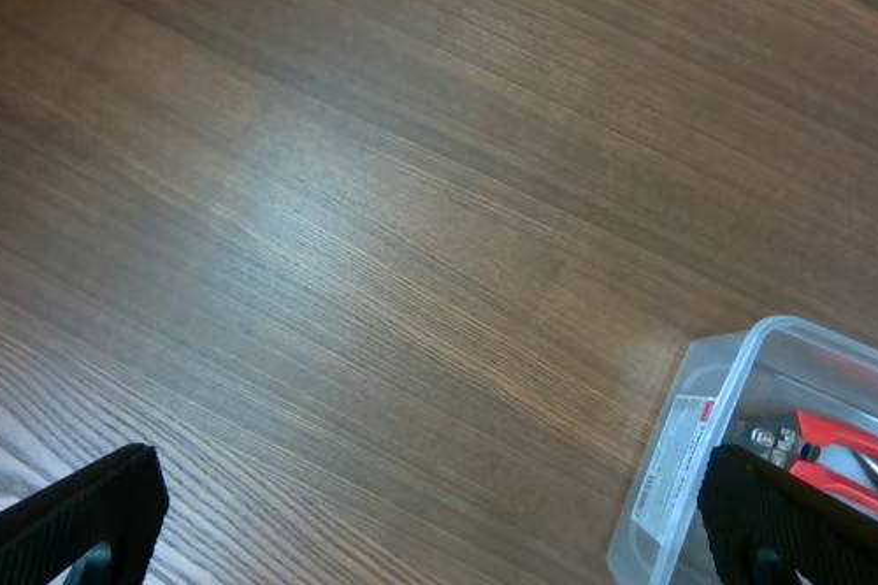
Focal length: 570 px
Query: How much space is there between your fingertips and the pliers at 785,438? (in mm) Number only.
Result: 350
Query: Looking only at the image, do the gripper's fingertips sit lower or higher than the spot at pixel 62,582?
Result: Higher.
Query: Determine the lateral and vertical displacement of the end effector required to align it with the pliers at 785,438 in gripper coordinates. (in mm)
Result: right 220, then down 180
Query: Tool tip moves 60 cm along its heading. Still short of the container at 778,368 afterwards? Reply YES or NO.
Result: NO.
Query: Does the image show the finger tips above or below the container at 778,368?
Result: Below.
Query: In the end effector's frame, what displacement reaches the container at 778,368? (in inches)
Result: right 8.9, then down 5.9, then forward 9.4
